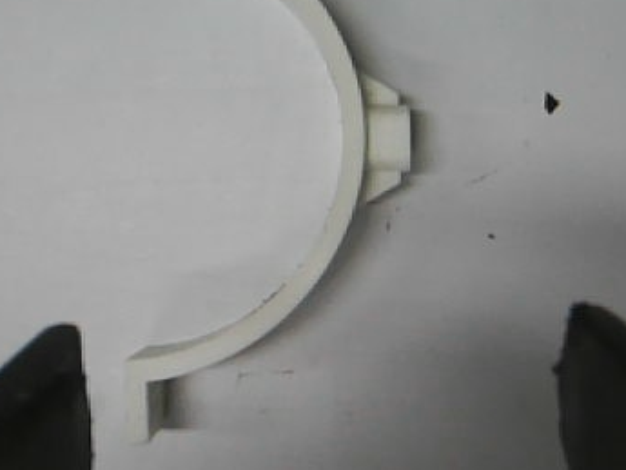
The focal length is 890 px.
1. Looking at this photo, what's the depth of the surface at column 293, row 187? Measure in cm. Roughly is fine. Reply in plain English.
The camera's distance to the surface at column 293, row 187 comes out to 25 cm.
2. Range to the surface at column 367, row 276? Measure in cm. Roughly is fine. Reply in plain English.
In this image, the depth of the surface at column 367, row 276 is roughly 25 cm.
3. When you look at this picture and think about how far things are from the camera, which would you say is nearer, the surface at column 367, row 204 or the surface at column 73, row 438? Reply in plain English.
Comparing the surface at column 367, row 204 and the surface at column 73, row 438, the smaller distance from the camera belongs to the surface at column 73, row 438.
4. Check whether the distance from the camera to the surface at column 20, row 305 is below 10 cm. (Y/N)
N
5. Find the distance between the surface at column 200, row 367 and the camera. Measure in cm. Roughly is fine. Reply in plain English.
The surface at column 200, row 367 lies at roughly 23 cm from the camera.
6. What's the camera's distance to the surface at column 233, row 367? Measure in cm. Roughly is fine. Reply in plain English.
The depth of the surface at column 233, row 367 is 25 cm.
